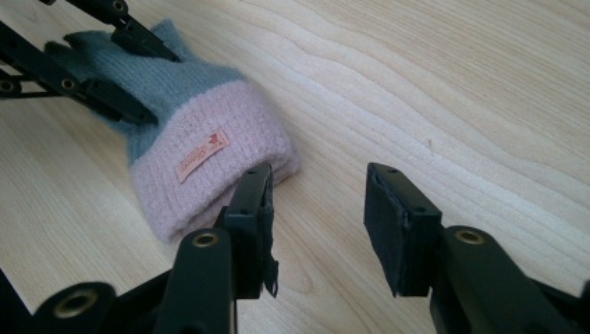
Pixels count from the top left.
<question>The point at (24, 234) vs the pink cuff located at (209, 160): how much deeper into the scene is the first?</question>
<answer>About 3.0 centimeters.</answer>
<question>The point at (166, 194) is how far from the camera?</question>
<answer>About 16.2 centimeters.</answer>
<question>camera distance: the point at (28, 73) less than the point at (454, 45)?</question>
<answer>Yes.</answer>
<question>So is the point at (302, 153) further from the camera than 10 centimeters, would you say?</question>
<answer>Yes.</answer>
